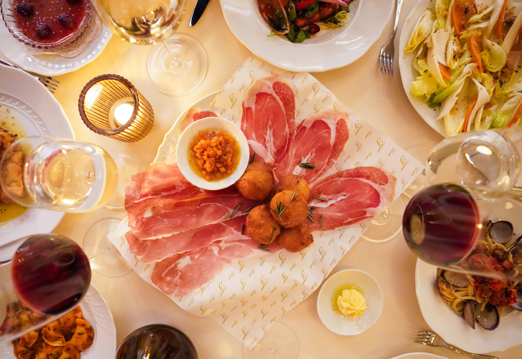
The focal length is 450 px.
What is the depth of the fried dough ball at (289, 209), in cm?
56.7
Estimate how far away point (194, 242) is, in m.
0.61
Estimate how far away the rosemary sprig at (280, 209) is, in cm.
56.1
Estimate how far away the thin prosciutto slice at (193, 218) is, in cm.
61.0
